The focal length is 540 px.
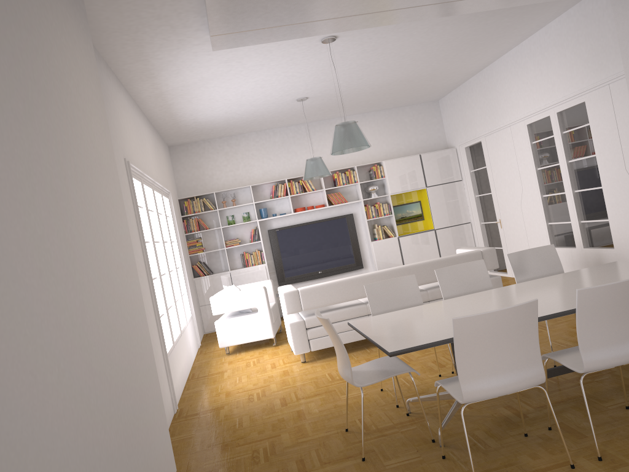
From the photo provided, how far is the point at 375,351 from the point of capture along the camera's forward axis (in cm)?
613

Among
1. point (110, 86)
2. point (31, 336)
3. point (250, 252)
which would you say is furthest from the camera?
point (250, 252)

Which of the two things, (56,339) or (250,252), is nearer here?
(56,339)

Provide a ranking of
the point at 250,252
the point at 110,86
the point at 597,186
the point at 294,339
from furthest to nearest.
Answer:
the point at 250,252 → the point at 597,186 → the point at 294,339 → the point at 110,86

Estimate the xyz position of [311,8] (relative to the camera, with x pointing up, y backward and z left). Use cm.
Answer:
(182, -458, 2)

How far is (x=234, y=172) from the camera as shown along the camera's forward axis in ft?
33.8

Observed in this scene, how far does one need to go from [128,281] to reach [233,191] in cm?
676

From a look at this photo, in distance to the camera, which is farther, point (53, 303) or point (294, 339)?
point (294, 339)

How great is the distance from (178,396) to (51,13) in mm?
4041

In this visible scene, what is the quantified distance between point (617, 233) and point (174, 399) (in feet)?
17.7

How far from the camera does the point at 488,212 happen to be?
10.4m

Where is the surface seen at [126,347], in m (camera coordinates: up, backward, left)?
(-0.71, -3.13, 1.08)

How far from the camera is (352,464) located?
3.43 metres

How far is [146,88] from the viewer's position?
6.42 meters

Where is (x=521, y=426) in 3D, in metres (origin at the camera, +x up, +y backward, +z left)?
(-1.30, -3.51, -1.33)

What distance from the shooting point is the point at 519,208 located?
867 centimetres

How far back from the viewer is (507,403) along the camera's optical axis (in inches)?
154

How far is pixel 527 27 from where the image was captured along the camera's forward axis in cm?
703

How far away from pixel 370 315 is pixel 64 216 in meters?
4.39

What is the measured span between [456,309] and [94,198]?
2.58 metres

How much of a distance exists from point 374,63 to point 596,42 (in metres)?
2.65

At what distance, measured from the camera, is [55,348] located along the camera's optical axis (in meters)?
2.05

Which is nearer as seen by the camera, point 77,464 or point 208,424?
point 77,464
